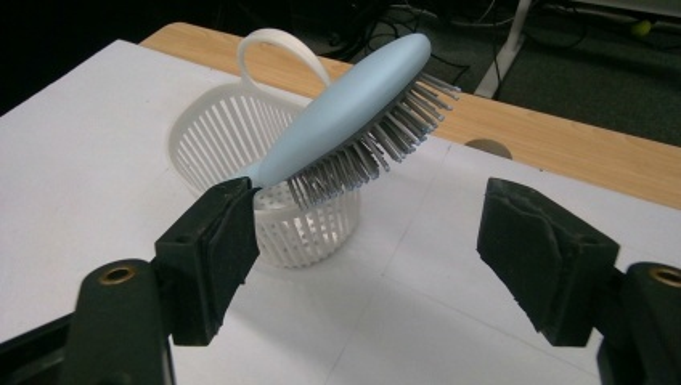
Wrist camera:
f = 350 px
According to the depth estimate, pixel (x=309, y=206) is 18.8 cm from the camera.
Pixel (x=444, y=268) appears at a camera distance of 25.9 cm.
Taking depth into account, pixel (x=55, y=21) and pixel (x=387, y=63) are 124.0 cm apart.
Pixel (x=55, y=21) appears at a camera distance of 96.3 cm.
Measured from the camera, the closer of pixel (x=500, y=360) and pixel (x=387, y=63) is pixel (x=387, y=63).
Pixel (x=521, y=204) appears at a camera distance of 8.4 cm.
